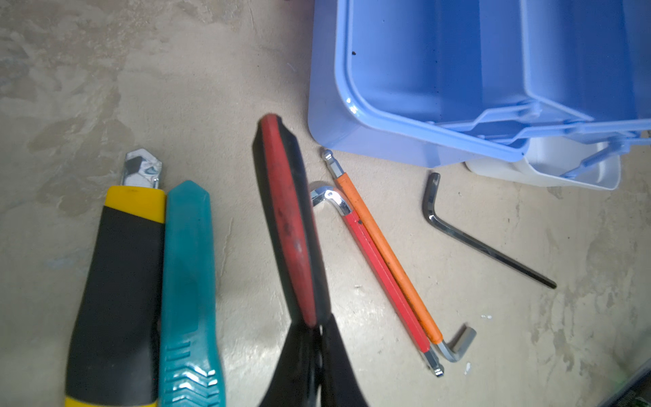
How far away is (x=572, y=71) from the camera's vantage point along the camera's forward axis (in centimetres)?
16.2

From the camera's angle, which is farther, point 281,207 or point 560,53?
point 560,53

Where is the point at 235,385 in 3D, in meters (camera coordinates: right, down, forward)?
(-0.051, 0.116, 0.149)

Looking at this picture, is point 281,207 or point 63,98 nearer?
point 281,207

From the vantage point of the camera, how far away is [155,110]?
0.149 meters

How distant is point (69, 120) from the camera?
0.133 m

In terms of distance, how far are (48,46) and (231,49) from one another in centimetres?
10.4

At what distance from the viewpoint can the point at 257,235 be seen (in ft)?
0.532

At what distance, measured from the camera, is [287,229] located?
0.219ft

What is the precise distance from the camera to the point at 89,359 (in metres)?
0.113

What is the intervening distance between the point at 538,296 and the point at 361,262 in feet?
0.762

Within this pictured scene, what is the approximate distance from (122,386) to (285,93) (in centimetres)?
19.4

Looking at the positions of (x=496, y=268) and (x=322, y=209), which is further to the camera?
(x=496, y=268)

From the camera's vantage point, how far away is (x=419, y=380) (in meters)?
0.194

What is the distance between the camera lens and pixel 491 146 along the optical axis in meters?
0.144

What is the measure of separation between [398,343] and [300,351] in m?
0.157

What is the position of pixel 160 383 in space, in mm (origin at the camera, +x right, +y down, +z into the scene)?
(-84, 97, 125)
